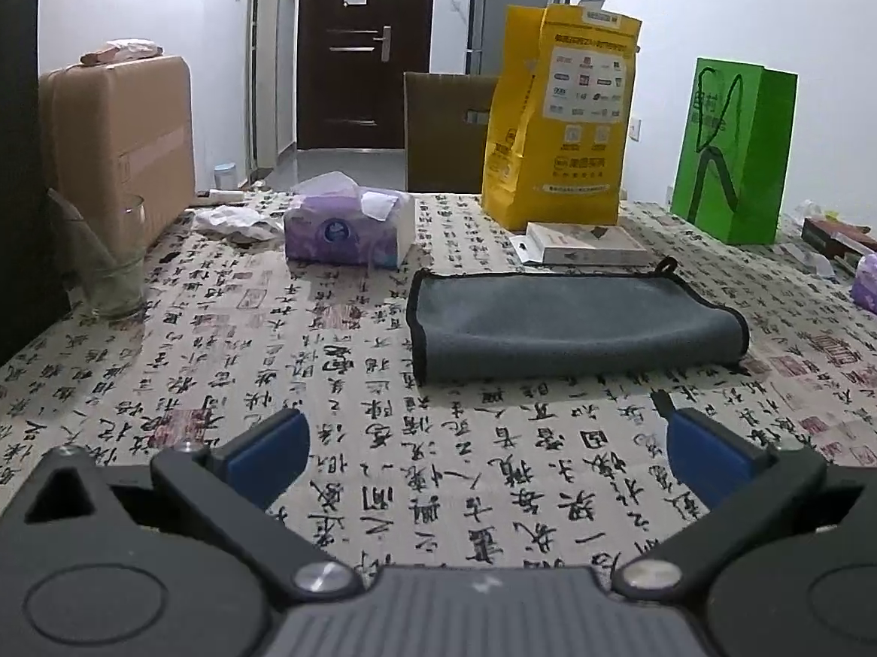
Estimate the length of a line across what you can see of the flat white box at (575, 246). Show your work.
True span ≈ 14.8 cm
Edge pixels: (525, 244), (647, 249)
Span in the image = sqrt((647 - 525)^2 + (249 - 244)^2) = 122 px
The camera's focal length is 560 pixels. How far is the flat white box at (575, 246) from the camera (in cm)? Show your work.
Distance = focal length * true span / span in the image = 560 * 14.8 / 122 = 67.9 cm
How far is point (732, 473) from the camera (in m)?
0.104
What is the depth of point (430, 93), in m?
1.362
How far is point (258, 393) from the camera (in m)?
0.379
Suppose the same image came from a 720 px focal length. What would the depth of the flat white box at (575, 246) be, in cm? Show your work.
Distance = focal length * true span / span in the image = 720 * 14.8 / 122 = 87.3 cm
